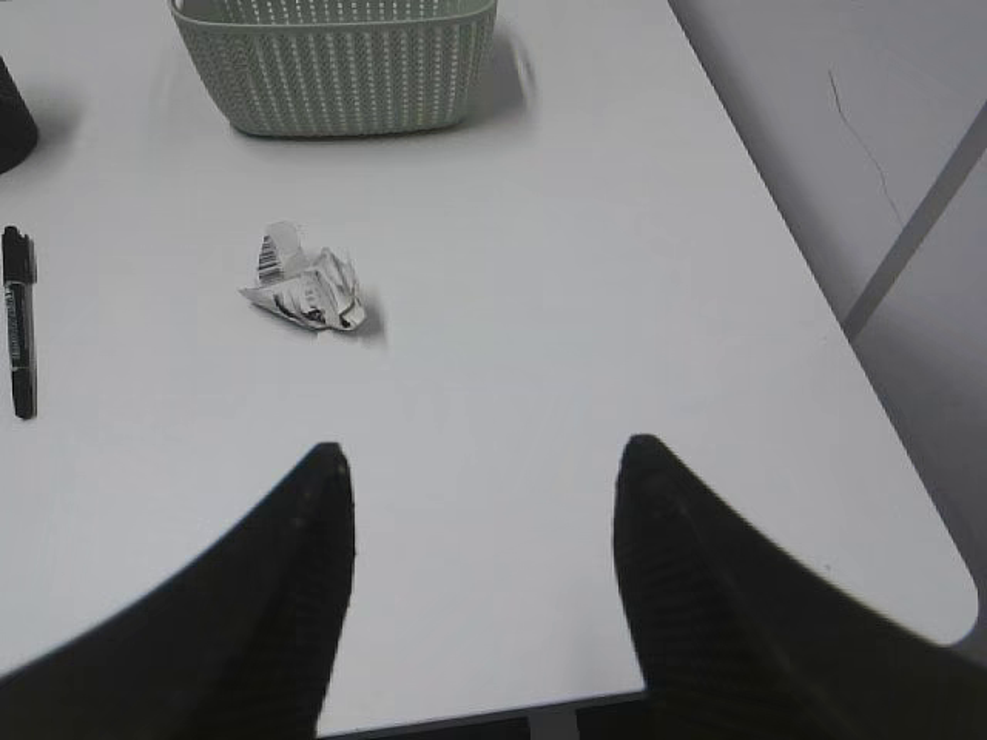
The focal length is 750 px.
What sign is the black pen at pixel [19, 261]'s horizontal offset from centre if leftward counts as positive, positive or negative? positive
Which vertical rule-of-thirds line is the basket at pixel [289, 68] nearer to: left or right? left
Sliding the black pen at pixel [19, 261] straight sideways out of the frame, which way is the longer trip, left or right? right
